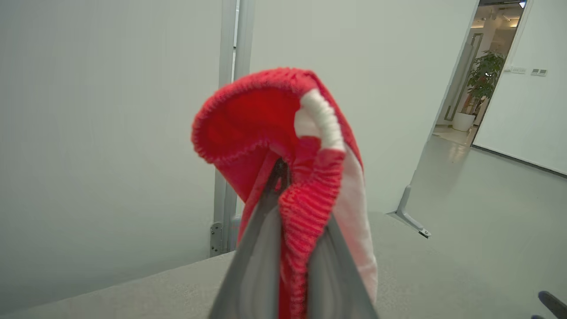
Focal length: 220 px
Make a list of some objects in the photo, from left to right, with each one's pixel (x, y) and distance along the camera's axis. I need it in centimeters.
1. white partition panel: [103, 183]; 49.1 cm
2. white partition panel: [388, 66]; 83.7 cm

